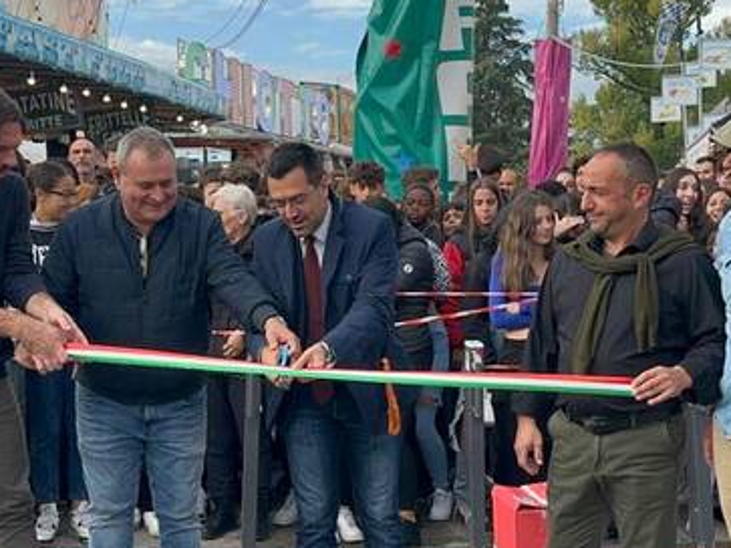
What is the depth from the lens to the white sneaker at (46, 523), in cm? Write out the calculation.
Opposite edges: (47, 503), (47, 542)
True size parallel to the image plane ≈ 20.7 cm
Size in the image = 542 - 503 = 39 px
Focal length ≈ 1110 px
Depth = focal length · true size / size in the image = 1110 · 20.7 / 39 = 589.2 cm
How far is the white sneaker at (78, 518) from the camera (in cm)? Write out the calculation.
Opposite edges: (78, 500), (80, 541)
True size parallel to the image plane ≈ 21.5 cm
Size in the image = √((80 - 78)² + (541 - 500)²) = 41 px
Depth = focal length · true size / size in the image = 1110 · 21.5 / 41 = 582.1 cm
